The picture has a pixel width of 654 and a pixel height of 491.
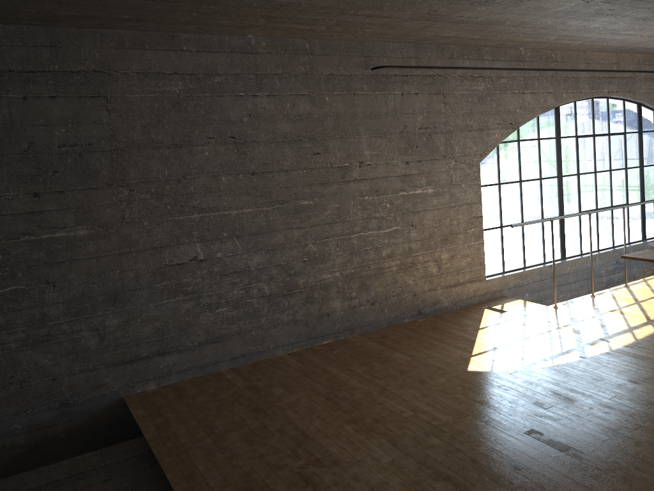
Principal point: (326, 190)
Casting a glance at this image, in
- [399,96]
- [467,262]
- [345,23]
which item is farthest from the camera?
[467,262]

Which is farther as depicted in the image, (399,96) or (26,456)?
(399,96)

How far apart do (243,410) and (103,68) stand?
243 cm

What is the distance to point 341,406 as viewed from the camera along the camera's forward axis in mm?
3515

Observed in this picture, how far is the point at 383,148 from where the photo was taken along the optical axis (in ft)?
16.3

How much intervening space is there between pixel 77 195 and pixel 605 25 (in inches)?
178

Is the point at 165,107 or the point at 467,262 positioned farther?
the point at 467,262

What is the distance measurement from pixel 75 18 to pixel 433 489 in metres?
3.31

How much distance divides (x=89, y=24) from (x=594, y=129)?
5.45 meters

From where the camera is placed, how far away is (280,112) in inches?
176

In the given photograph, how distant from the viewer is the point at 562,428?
3.06m

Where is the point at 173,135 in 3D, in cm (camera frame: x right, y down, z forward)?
(-110, -39, 405)

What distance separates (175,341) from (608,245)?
83.2 ft

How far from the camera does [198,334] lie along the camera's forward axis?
13.7 ft

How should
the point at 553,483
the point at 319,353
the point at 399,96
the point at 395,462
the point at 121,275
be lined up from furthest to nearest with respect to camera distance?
the point at 399,96, the point at 319,353, the point at 121,275, the point at 395,462, the point at 553,483

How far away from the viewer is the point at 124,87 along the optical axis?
12.7 feet

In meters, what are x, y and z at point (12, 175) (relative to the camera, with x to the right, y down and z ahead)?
(-1.98, -0.10, 3.55)

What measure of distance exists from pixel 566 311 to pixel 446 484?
2.99m

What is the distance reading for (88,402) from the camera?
3798mm

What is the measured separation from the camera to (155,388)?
4.01m

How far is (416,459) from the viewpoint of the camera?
2849 millimetres

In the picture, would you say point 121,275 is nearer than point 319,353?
Yes

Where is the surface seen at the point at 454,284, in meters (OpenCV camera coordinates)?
(1.22, 0.90, 5.42)
